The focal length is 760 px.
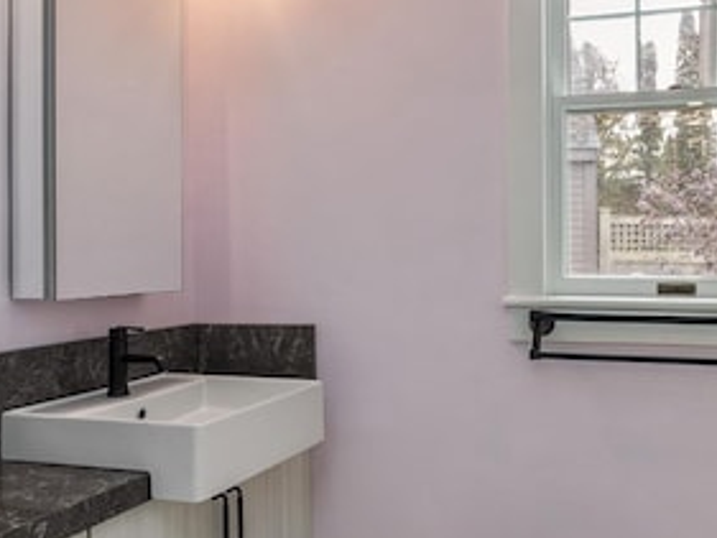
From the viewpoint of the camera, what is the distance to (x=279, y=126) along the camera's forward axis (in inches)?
89.3

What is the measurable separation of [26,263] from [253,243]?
659 millimetres

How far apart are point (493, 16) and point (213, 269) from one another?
111 cm

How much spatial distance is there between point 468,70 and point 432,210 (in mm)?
393

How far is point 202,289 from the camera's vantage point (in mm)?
2387

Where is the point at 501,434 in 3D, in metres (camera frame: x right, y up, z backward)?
(0.39, -0.45, -2.03)

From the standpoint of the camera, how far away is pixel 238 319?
236cm

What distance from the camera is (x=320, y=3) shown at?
2.18 m

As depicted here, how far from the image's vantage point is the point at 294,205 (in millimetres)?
2263

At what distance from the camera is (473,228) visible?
79.6 inches

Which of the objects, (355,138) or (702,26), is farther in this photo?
(355,138)

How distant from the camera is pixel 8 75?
183 centimetres

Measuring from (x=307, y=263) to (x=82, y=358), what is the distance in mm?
625

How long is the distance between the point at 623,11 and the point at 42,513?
1735 millimetres

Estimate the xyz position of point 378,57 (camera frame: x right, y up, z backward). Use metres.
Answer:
(0.07, 0.59, -2.11)

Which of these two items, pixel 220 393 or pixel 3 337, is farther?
pixel 220 393

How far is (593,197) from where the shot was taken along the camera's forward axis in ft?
6.48

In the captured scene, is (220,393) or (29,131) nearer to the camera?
(29,131)

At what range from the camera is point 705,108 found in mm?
1845

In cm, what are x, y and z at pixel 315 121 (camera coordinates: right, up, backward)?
(-11, 43, -222)

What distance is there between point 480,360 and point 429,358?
0.48 ft
